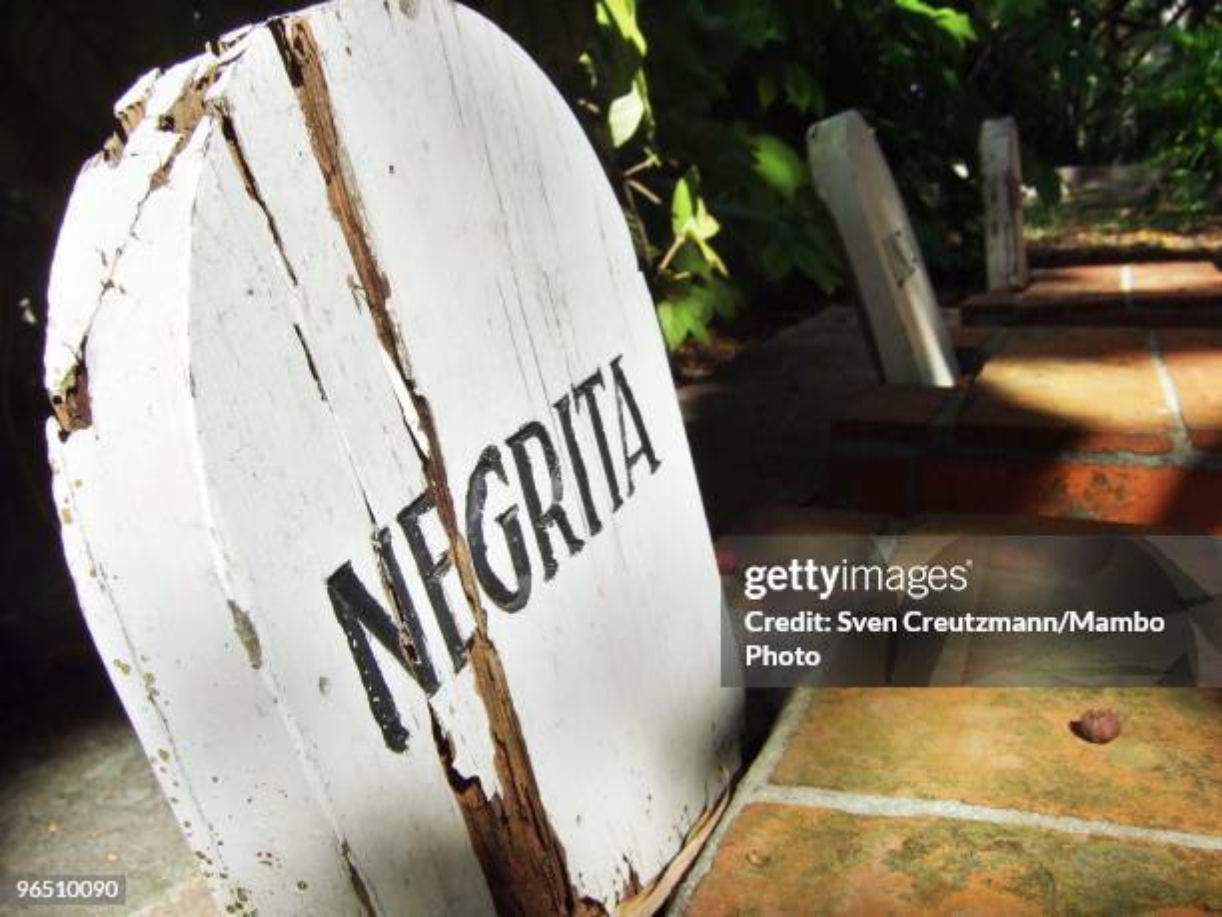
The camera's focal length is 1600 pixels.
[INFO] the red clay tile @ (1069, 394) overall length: 26 cm
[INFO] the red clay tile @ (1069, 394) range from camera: 216 cm
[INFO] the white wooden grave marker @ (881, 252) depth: 241 cm
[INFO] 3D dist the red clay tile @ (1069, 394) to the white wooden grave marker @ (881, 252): 39 cm
